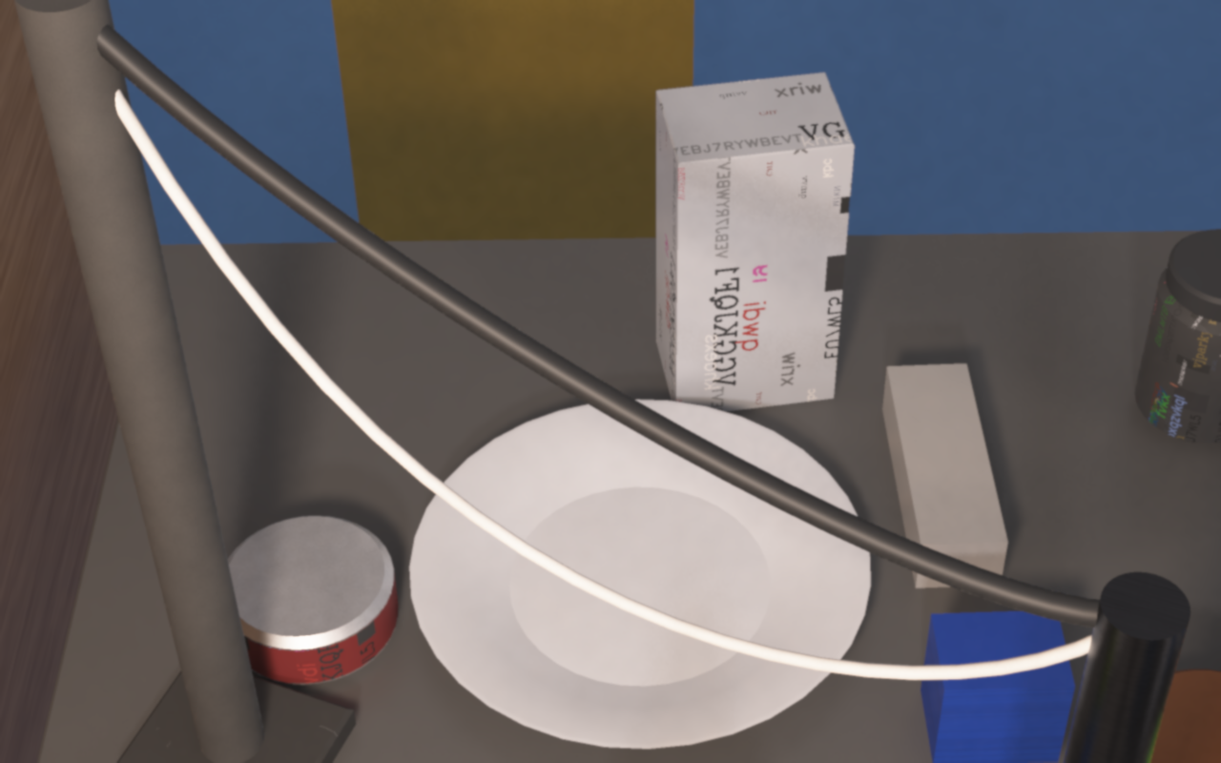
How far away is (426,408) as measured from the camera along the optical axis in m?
1.153

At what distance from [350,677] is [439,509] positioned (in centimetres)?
10.2

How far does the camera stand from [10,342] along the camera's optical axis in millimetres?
1126

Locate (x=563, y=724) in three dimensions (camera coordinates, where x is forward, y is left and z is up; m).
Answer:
(0.976, 0.022, -0.159)

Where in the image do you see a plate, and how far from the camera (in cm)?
(645,555), 106.9 cm

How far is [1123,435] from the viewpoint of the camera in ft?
3.709

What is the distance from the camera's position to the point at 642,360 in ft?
3.867

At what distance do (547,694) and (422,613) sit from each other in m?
0.076

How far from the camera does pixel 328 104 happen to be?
2.928m

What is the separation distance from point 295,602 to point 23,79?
0.352m

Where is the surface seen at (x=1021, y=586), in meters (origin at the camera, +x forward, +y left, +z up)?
(0.703, -0.137, -0.068)

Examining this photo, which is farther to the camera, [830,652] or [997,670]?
[830,652]

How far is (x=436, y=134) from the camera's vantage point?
2.244 meters

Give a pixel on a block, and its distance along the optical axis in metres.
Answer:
[942,465], 1.072 metres

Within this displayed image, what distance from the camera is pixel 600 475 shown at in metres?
1.105

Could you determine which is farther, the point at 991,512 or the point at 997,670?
the point at 991,512

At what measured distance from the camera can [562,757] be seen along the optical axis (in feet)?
3.230

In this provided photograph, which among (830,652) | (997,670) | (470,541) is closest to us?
(997,670)

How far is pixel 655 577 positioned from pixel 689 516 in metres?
0.045
